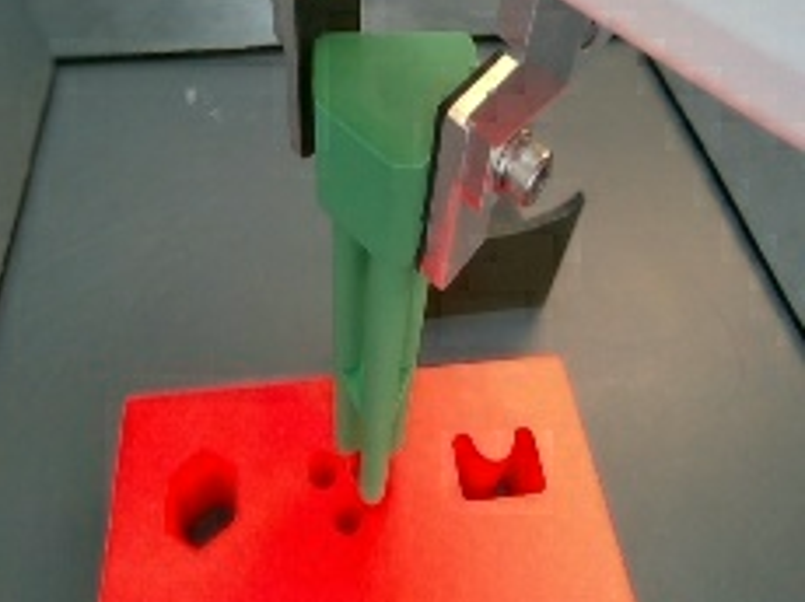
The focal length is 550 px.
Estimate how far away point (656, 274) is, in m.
0.389
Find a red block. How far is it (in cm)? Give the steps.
Location: (246, 568)
Edge pixels: (110, 547), (617, 547)
Apparent span = 617 - 110 = 507 px
True span ≈ 22.8 cm
Depth = focal length × true span / apparent span = 550 × 22.8 / 507 = 24.7 cm
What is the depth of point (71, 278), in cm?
36.9
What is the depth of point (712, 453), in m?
0.325
